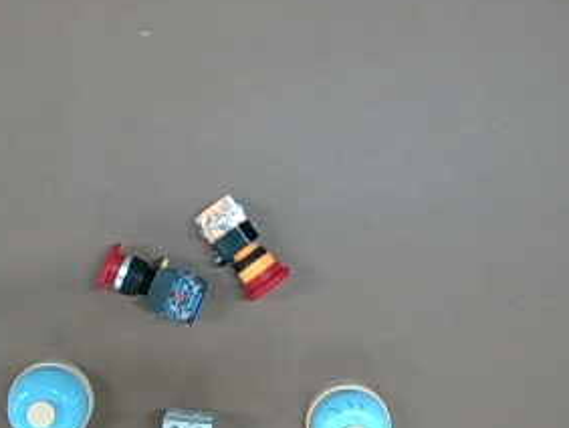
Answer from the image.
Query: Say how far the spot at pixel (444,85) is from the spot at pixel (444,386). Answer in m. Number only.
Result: 0.233
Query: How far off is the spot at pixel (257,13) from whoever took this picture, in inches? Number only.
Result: 23.7
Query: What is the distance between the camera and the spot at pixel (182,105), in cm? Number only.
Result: 60.0
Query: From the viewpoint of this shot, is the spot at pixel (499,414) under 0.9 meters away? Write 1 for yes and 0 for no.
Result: 1
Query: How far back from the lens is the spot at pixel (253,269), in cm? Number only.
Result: 57.6
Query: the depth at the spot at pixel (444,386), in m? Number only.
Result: 0.615
